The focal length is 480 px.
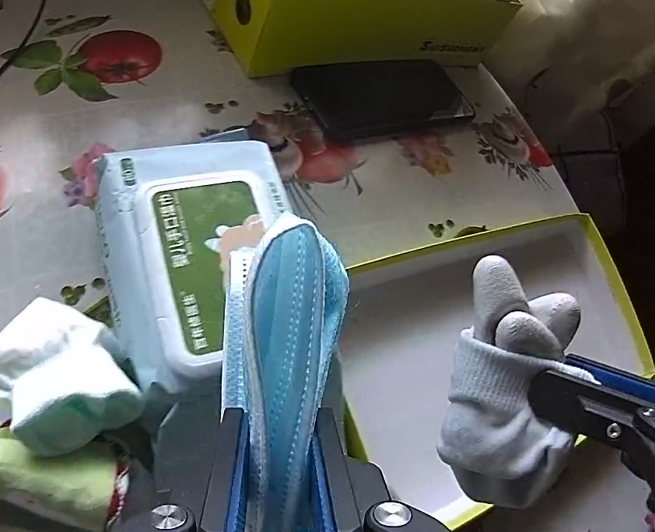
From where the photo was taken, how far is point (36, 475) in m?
0.150

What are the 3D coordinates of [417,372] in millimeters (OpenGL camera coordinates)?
(57, -65, -289)

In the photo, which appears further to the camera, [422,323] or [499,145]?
[499,145]

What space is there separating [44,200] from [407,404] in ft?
0.834

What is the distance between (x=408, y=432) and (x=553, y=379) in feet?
0.426

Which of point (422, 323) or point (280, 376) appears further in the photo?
point (422, 323)

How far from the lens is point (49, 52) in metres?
0.303

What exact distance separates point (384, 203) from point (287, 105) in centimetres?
10.6

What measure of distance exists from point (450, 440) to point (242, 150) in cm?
17.4

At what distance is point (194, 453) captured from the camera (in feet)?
0.641

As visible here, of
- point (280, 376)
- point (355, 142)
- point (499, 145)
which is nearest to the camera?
point (280, 376)

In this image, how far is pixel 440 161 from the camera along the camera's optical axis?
38.4cm

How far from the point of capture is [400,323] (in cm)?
29.9

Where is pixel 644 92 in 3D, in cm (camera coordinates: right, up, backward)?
(61.6, 34.1, -72.9)

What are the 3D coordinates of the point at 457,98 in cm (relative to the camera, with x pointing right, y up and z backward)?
(12.4, 15.7, -42.0)

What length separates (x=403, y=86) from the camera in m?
0.398

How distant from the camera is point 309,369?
0.102m

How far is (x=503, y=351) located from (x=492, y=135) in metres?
0.322

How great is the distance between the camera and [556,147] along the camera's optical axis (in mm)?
702

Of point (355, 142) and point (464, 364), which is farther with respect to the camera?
point (355, 142)

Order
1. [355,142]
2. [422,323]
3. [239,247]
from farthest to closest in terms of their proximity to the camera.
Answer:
[355,142] > [422,323] > [239,247]

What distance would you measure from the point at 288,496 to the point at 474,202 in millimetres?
323

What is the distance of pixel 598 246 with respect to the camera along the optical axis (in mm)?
372
